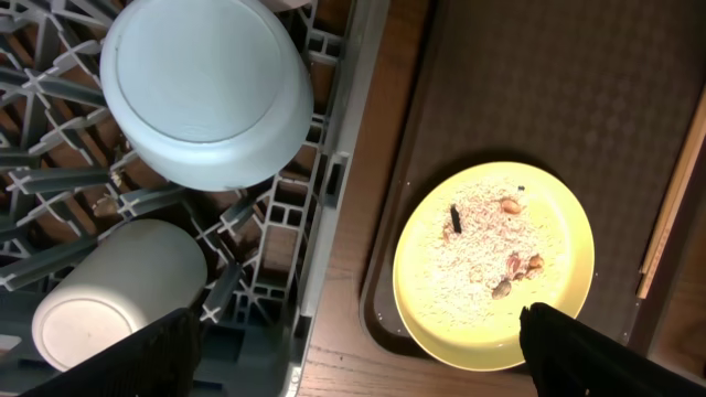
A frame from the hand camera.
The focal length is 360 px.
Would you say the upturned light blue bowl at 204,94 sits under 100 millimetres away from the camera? no
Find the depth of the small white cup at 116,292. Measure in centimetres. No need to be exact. about 19 centimetres
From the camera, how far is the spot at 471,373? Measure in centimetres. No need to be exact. about 34 centimetres
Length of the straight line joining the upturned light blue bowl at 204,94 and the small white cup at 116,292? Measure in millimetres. about 114 millimetres
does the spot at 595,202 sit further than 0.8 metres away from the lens no
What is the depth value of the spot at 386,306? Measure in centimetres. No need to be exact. about 32 centimetres
